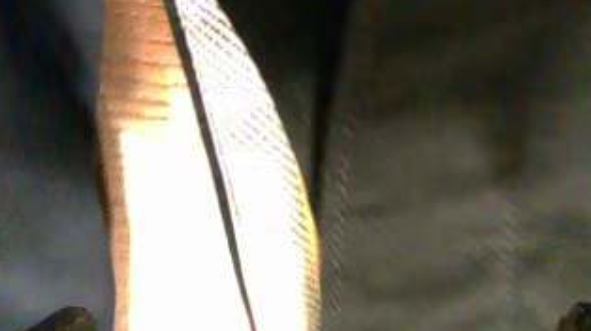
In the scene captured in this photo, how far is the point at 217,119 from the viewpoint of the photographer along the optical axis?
5.30 inches

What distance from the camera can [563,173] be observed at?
0.482 ft

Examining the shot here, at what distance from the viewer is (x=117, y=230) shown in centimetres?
14.5

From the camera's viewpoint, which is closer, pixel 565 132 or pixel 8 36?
pixel 8 36

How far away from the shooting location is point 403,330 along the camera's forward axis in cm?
16.1

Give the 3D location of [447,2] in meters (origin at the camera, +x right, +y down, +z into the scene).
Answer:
(0.033, -0.035, 0.129)

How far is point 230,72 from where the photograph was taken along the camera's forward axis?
0.131m

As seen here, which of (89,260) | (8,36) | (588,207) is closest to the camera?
(8,36)

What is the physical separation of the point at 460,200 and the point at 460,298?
27 mm

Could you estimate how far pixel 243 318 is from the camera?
0.528ft

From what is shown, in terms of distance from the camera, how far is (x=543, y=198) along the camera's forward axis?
149 millimetres

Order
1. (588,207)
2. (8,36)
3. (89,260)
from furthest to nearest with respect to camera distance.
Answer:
(588,207), (89,260), (8,36)

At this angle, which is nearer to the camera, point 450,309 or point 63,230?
point 63,230

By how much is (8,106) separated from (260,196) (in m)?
0.058

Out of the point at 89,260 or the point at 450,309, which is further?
the point at 450,309

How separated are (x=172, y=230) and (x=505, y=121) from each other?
0.272ft

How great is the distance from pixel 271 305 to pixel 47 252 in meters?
0.058

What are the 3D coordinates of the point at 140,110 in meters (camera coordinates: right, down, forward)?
(-0.034, -0.012, 0.134)

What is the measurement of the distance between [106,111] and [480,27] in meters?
0.084

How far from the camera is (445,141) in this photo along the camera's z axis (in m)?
0.143

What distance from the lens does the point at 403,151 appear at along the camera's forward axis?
0.143m

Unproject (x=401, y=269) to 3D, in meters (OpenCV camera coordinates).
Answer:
(0.027, 0.026, 0.155)
